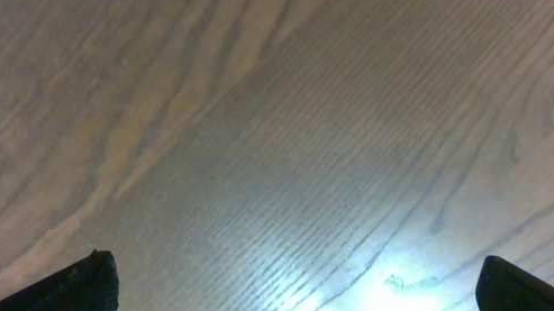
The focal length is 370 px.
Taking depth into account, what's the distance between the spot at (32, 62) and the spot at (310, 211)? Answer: 0.213 metres
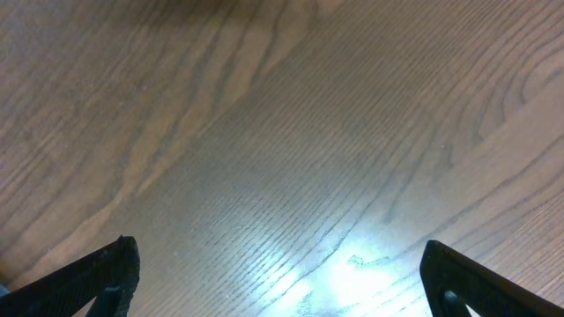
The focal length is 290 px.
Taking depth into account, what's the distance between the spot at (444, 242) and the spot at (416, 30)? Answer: 0.201 metres
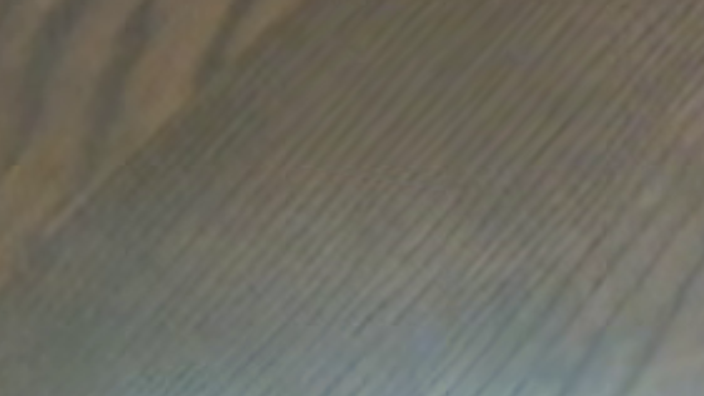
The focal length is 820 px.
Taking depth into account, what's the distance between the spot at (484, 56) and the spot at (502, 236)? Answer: 0.056 metres
